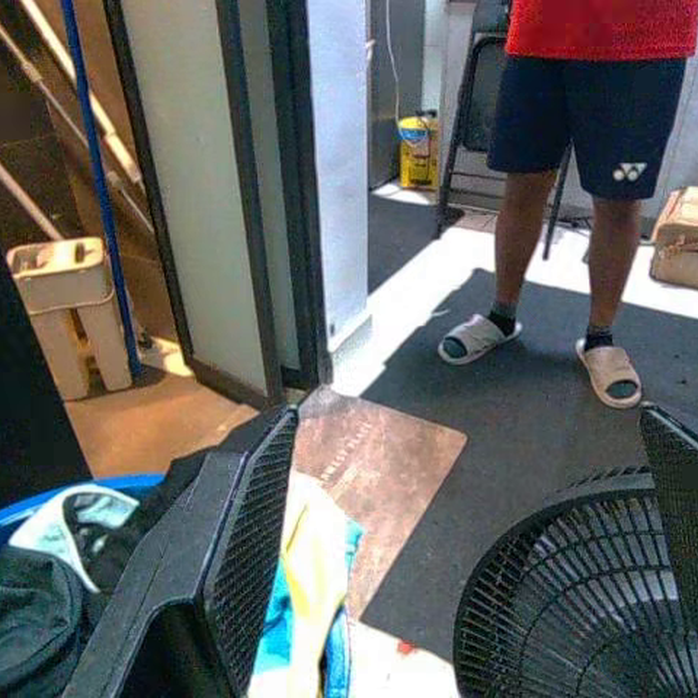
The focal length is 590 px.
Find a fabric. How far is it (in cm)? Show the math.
Pixel: (540, 101)
Edge pixels: (498, 105), (669, 133)
Size in the image = √((669 - 498)² + (133 - 105)²) = 173 px
True size ≈ 33.7 cm
Depth = focal length × true size / size in the image = 590 × 33.7 / 173 = 114.9 cm
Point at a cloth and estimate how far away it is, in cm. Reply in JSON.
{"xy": [575, 29], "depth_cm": 107.0}
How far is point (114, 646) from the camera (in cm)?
6.3
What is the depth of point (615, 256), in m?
1.292
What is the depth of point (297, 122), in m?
1.052
